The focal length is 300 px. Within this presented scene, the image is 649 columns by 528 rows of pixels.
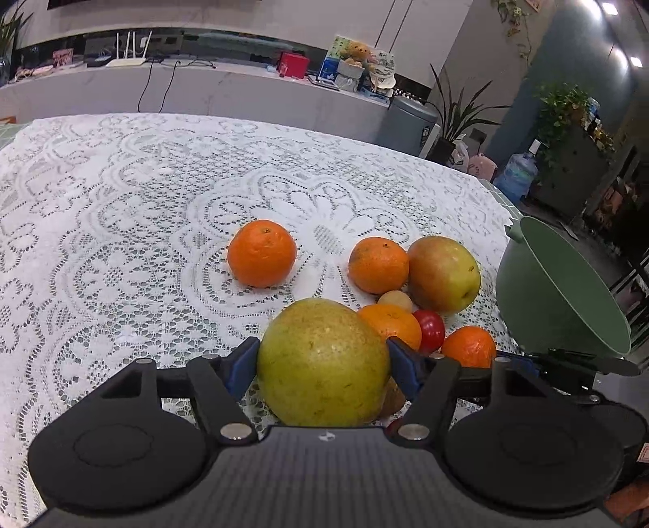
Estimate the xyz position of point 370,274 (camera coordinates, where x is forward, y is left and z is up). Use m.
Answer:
(0.220, -0.033, -0.002)

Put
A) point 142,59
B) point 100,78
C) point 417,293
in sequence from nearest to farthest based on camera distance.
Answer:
point 417,293 < point 100,78 < point 142,59

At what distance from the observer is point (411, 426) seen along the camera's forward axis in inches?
2.48

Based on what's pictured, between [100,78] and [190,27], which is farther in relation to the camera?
[190,27]

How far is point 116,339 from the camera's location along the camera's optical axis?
14.5 centimetres

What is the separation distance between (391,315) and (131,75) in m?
1.54

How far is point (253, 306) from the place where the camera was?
197 mm

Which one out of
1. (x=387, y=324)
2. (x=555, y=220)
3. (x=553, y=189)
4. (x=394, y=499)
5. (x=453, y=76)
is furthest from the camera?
(x=555, y=220)

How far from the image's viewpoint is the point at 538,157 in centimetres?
196.2

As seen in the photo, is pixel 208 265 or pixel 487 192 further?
pixel 487 192

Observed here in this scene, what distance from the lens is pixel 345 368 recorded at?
0.11 metres

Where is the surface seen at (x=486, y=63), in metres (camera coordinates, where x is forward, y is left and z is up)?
(1.540, -1.132, 1.462)

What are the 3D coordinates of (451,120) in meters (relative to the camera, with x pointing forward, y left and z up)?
(1.699, -0.830, 0.991)

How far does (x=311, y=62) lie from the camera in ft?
4.70

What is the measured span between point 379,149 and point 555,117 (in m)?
2.50

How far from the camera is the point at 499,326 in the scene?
26.4cm

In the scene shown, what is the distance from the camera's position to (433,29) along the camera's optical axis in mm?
1341

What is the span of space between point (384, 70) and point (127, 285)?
5.956 ft

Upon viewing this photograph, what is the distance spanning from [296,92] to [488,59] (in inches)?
57.00

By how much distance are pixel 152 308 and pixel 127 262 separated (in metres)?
0.05

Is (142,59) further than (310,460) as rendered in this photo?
Yes

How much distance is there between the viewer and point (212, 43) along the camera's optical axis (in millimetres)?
1201

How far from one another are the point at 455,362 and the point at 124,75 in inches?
63.11
